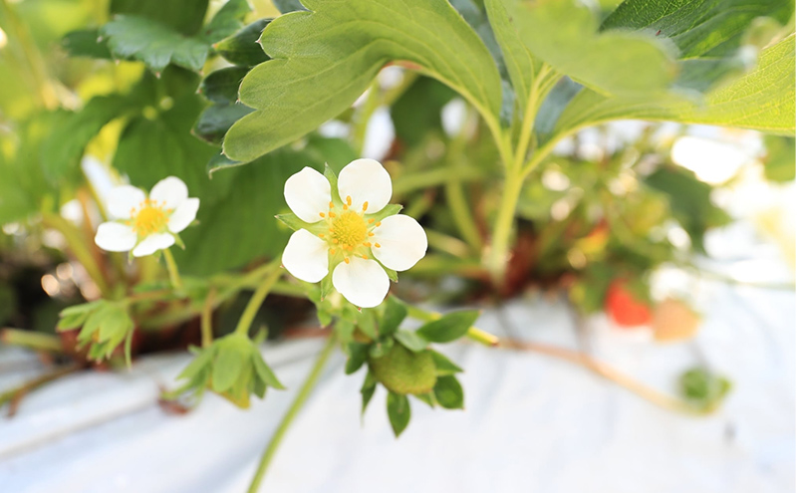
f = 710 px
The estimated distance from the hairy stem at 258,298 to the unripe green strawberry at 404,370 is 39 millimeters.
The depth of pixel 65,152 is 174 millimeters.
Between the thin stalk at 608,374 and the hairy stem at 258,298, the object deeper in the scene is the thin stalk.
